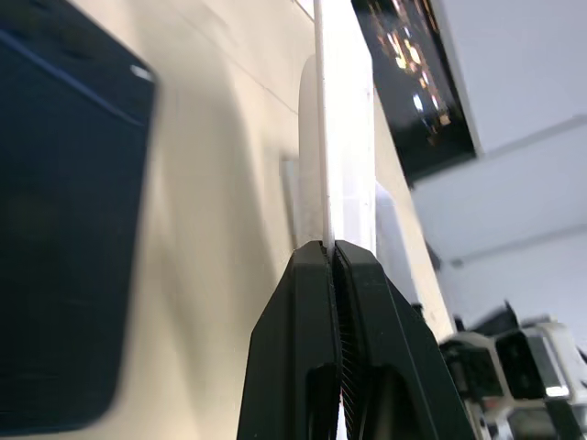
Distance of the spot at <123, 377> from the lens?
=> 12.7 cm
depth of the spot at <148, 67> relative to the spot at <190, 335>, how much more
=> 3.0 cm
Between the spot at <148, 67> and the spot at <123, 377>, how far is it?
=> 16.0 cm
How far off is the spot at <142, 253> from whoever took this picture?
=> 15.8 cm
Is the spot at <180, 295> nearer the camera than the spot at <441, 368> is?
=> No
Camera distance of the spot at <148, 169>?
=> 17.3 cm
